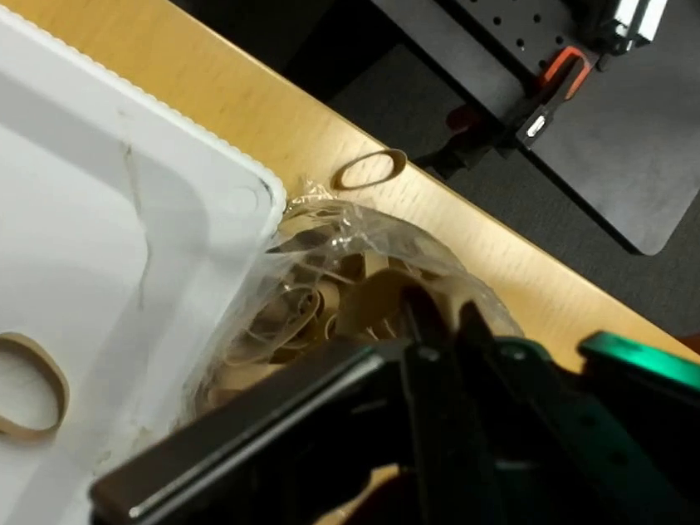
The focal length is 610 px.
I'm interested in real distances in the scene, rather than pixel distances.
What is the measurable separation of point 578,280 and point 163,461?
0.492m

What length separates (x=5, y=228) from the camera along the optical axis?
0.248 meters

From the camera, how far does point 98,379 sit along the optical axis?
0.258m

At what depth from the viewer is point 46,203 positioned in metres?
0.252

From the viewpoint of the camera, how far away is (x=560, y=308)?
52.5cm

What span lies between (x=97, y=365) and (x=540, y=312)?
1.229 feet

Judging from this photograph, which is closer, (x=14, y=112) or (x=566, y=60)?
(x=14, y=112)

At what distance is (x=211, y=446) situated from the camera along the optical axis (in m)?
0.094

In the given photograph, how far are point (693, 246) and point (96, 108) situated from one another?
1693mm

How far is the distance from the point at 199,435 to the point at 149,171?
187 millimetres

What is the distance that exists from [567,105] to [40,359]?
446 millimetres

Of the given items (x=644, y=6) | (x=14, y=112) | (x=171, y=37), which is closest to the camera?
(x=14, y=112)

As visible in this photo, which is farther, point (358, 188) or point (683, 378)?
point (358, 188)

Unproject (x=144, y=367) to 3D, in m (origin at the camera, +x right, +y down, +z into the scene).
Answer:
(-0.089, 0.046, 0.263)

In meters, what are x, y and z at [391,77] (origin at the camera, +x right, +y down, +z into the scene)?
(0.083, -0.372, 1.230)

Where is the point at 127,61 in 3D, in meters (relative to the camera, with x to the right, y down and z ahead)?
(-0.152, -0.137, 0.413)

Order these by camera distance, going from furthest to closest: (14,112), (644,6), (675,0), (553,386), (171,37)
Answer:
(675,0) > (644,6) > (171,37) > (14,112) > (553,386)

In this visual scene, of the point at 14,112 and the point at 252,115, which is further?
the point at 252,115

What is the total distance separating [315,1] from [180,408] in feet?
2.931

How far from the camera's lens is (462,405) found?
0.331ft

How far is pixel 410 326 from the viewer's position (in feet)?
0.461

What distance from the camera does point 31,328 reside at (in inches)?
9.87

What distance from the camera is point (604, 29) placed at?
1.602ft
